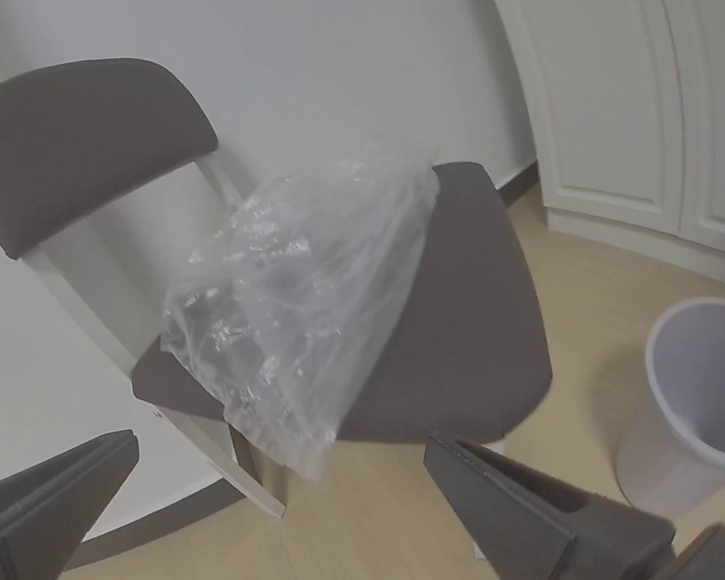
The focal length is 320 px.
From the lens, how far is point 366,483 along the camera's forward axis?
1.773 ft

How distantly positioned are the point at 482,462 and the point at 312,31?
829 mm

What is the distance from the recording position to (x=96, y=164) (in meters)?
0.26

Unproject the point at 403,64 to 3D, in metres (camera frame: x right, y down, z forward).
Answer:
(0.136, -0.588, 0.745)

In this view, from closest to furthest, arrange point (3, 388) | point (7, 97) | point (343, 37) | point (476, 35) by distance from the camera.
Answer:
point (7, 97) → point (3, 388) → point (343, 37) → point (476, 35)

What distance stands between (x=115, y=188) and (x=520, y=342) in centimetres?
41.9

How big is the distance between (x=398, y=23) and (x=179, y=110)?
651 millimetres

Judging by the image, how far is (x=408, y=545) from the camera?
0.43m

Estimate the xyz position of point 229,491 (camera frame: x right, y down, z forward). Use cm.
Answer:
(-24.3, 41.1, 53.2)

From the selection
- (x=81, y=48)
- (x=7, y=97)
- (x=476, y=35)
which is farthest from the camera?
(x=476, y=35)

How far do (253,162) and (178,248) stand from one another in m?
0.25

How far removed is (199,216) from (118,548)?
786mm

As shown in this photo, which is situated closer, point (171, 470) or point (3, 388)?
point (3, 388)

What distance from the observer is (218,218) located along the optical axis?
0.62 m

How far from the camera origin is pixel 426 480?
0.52m

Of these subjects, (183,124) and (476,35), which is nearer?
(183,124)

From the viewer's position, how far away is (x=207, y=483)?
0.50 metres

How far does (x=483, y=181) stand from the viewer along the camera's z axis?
0.35 m

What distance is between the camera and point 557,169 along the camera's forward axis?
81.5cm

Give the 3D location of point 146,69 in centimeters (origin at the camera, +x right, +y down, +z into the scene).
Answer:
(-31.0, -34.6, 34.4)

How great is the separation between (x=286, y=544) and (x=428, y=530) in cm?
24.8

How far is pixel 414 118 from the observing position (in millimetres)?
816

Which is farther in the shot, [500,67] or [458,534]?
[500,67]
